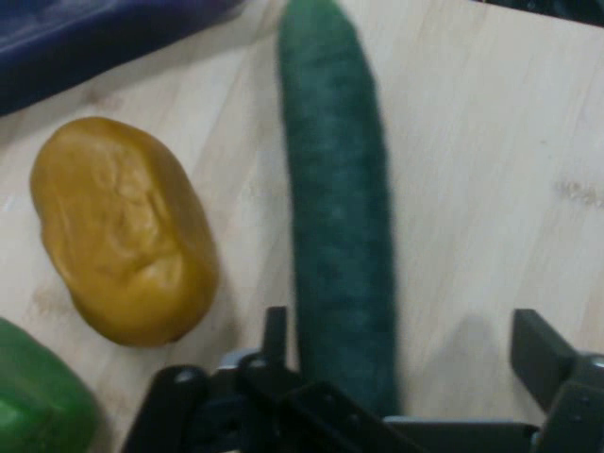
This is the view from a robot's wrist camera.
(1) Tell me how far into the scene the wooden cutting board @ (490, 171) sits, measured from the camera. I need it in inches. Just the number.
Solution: 8.9
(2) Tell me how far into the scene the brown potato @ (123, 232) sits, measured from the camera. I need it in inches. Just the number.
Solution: 7.5
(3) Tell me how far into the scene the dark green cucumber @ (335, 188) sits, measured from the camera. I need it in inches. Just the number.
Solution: 7.9
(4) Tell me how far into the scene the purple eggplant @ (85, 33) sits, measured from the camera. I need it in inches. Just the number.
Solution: 9.6
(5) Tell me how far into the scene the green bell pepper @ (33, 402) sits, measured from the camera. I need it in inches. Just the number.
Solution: 7.7
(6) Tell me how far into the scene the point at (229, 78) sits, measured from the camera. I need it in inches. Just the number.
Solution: 10.3
